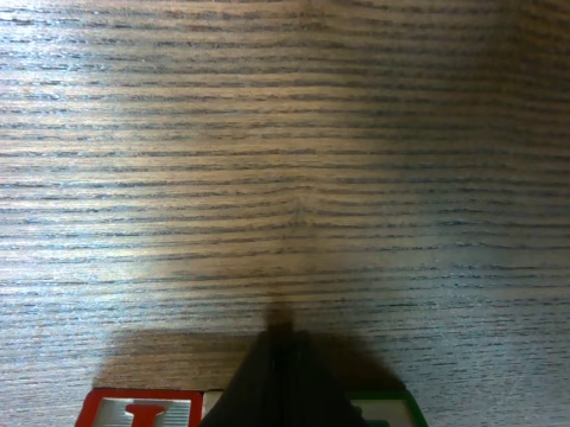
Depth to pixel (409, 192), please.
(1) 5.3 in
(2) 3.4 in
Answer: (2) 3.4 in
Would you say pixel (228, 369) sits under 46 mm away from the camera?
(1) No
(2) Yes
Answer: (1) No
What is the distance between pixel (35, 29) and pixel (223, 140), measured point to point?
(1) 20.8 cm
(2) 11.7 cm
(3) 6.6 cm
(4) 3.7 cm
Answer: (4) 3.7 cm
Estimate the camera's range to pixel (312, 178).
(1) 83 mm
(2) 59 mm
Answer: (1) 83 mm
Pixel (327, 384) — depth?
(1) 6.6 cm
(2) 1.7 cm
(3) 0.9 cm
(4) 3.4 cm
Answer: (1) 6.6 cm
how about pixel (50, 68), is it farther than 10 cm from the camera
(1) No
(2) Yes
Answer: (1) No
